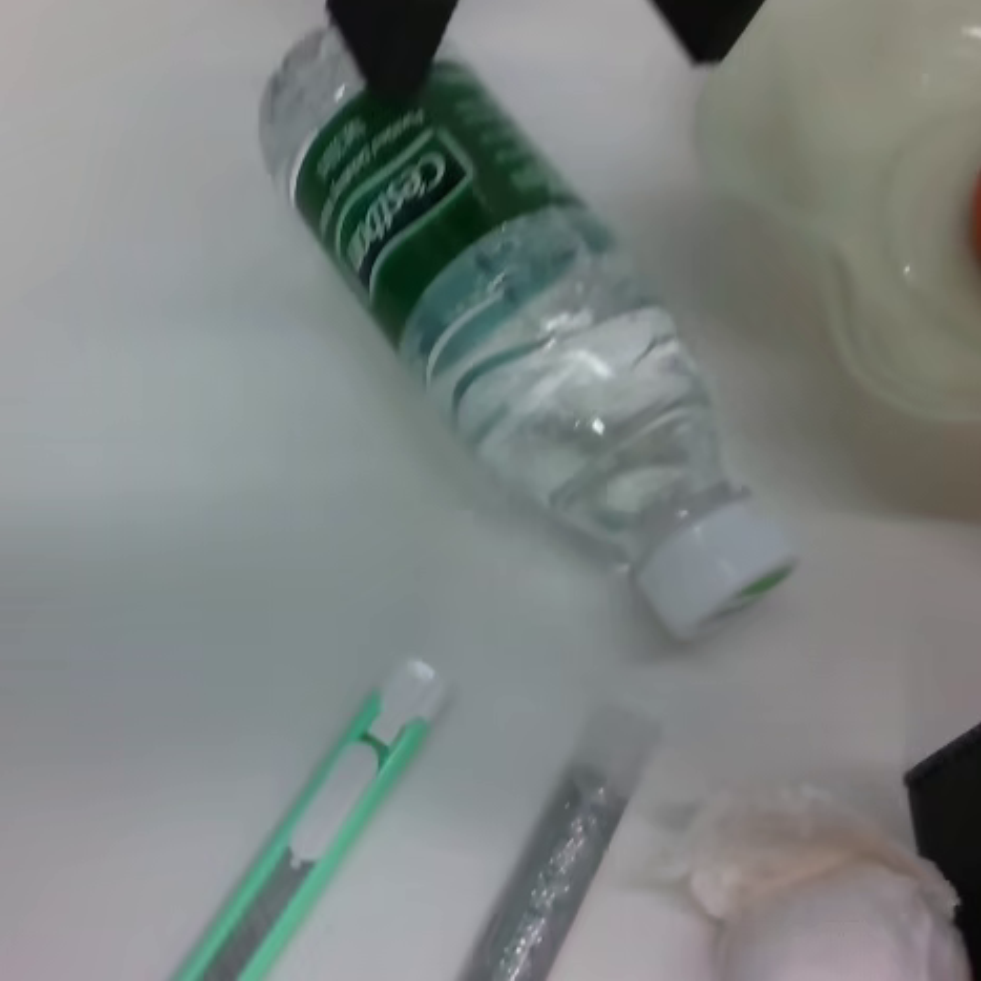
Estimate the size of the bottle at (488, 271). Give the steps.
Real size ≈ 17.7 cm
Edges: (316, 31), (733, 611)
Apparent size = √((733 − 316)² + (611 − 31)²) = 714 px
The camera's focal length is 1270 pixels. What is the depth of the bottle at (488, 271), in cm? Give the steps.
Depth = focal length × real size / apparent size = 1270 × 17.7 / 714 = 31.5 cm
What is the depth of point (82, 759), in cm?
29.7
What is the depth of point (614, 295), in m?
0.285
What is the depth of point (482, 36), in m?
0.399
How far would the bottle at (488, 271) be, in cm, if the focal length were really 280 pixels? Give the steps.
Depth = focal length × real size / apparent size = 280 × 17.7 / 714 = 6.9 cm
